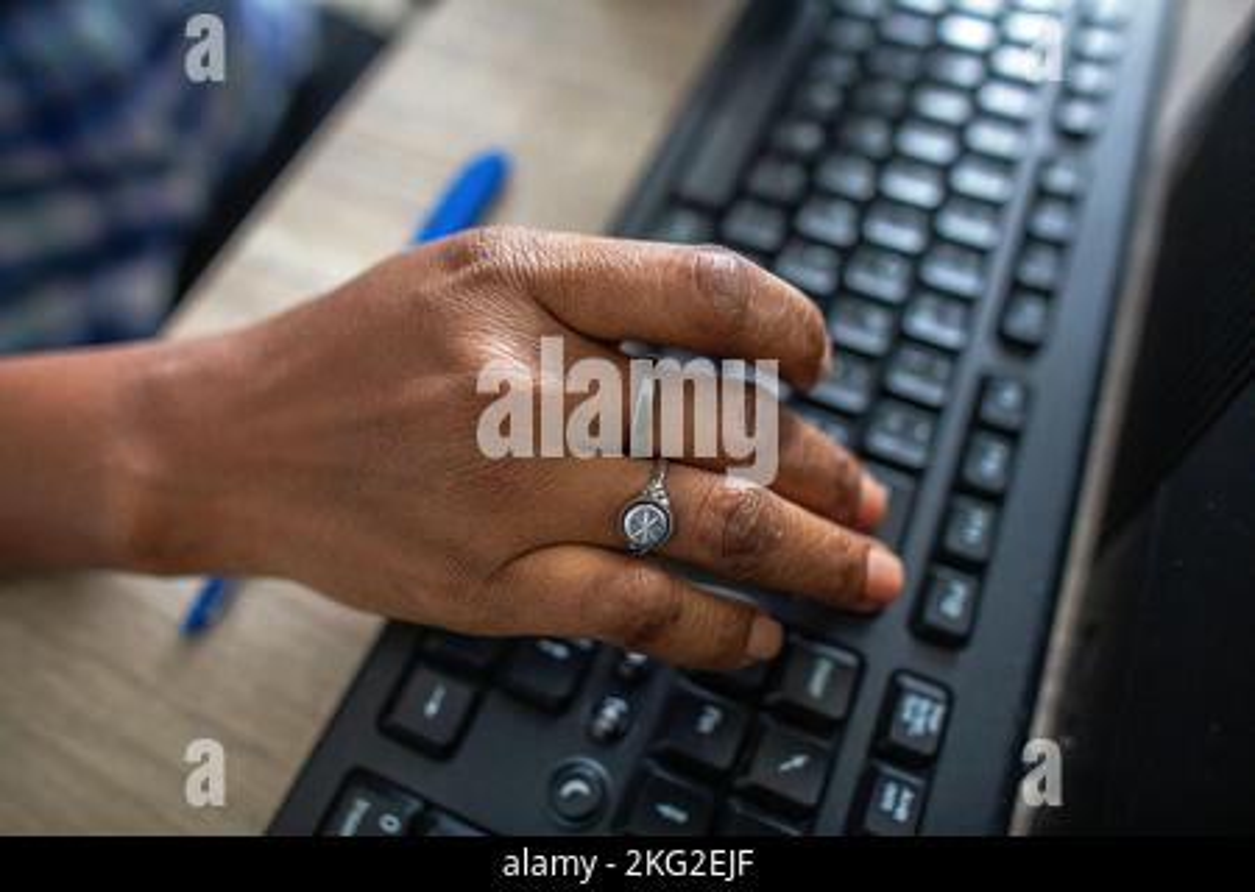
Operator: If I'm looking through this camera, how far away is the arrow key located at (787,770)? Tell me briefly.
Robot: Estimated at 308 millimetres.
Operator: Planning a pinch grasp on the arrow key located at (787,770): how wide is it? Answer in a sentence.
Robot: I'd estimate 14 millimetres.
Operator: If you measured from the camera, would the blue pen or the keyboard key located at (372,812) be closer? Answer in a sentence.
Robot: The nearer one is the keyboard key.
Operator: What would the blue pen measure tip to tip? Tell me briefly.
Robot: Roughly 139 millimetres at its longest.
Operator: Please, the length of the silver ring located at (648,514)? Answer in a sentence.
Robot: It comes to about 19 millimetres.
